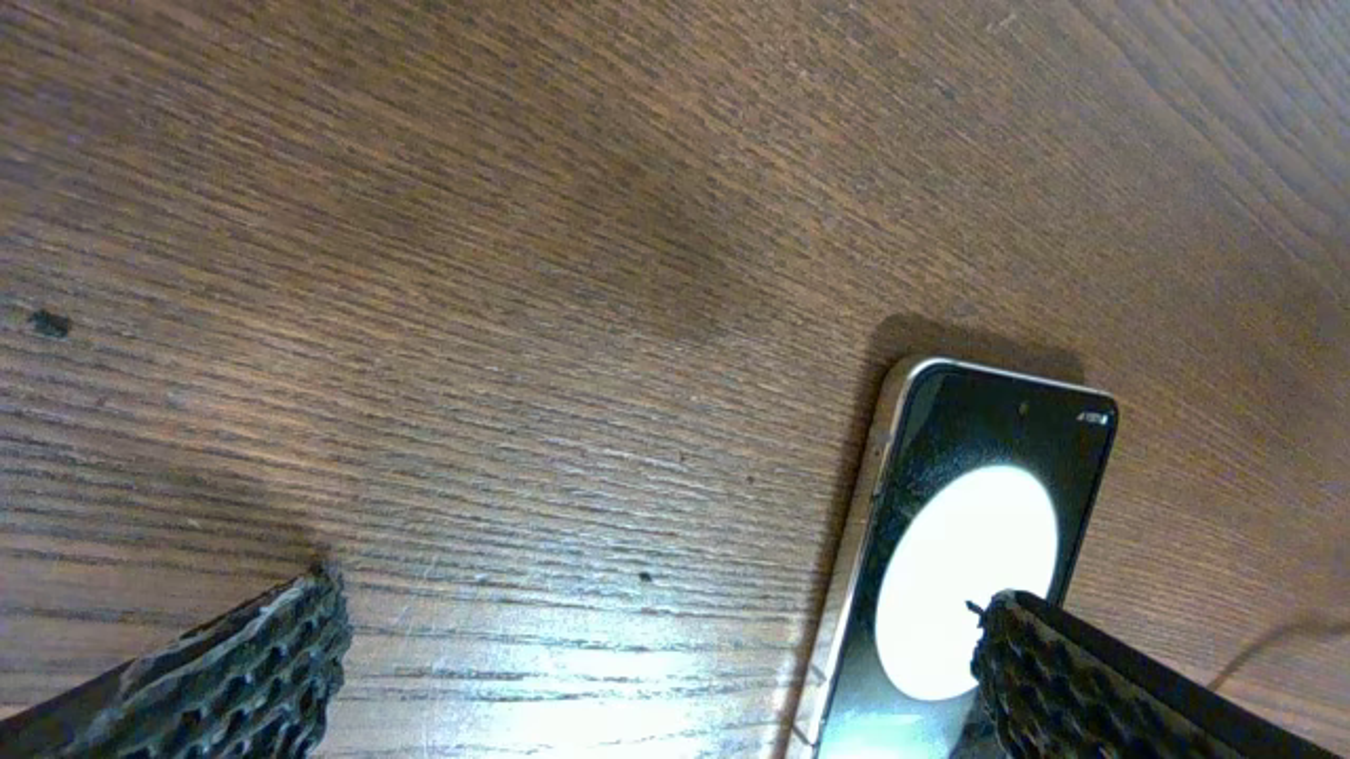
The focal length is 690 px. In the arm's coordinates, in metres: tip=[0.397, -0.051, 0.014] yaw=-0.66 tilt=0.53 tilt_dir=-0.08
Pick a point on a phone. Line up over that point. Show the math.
Phone: at (986, 452)
Going straight down, the gripper lands at: (601, 547)
Gap right in the picture ≈ 0.084 m
Gap up in the picture ≈ 0.009 m
Picture right, in the arm's axes = (cos(yaw), sin(yaw)) = (cos(-0.66), sin(-0.66)) = (0.790, -0.613)
Picture up, in the arm's axes = (-sin(yaw), cos(yaw)) = (0.613, 0.790)
Move = gap right × picture right + gap up × picture up = 0.084 × (0.790, -0.613) + 0.009 × (0.613, 0.790) = (0.072, -0.044) m
Target = tip + move = (0.397, -0.051) + (0.072, -0.044) = (0.469, -0.095) m
Distance to move = √(0.072² + (-0.044)²) = 0.084 m
Lined up already (within 0.02 m)? 0.084 ≥ 0.02, so no
